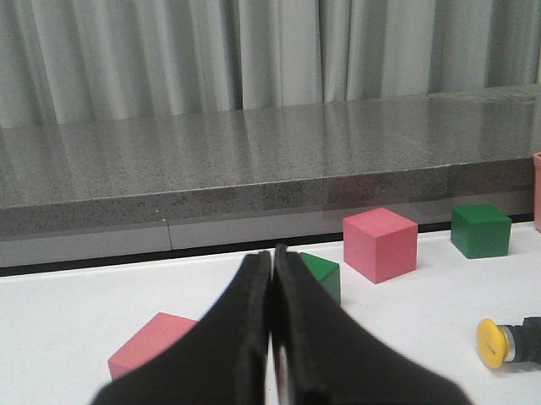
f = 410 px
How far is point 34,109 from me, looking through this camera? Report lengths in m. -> Approximately 1.137m.
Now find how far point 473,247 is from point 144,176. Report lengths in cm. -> They're about 44.6cm apart.
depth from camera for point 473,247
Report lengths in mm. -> Point 473,247 sits about 496mm away.
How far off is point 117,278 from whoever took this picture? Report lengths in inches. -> It's about 20.8in away.
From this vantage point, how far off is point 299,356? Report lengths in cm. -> The depth is 6.7cm.
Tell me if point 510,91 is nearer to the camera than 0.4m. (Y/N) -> N.
